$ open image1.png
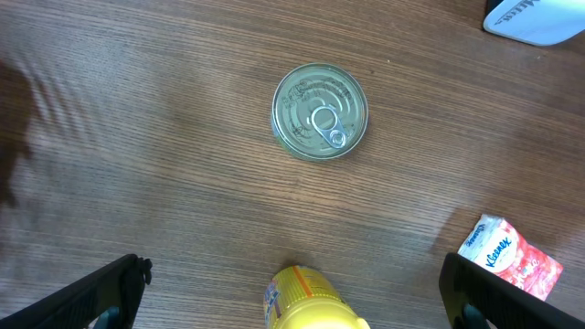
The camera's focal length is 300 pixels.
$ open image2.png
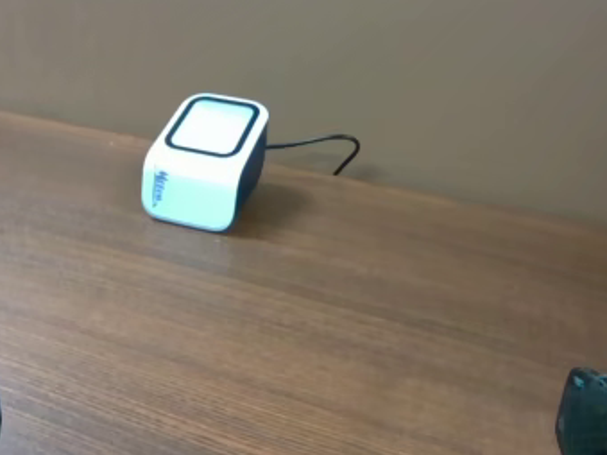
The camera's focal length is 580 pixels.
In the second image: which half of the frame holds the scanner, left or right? left
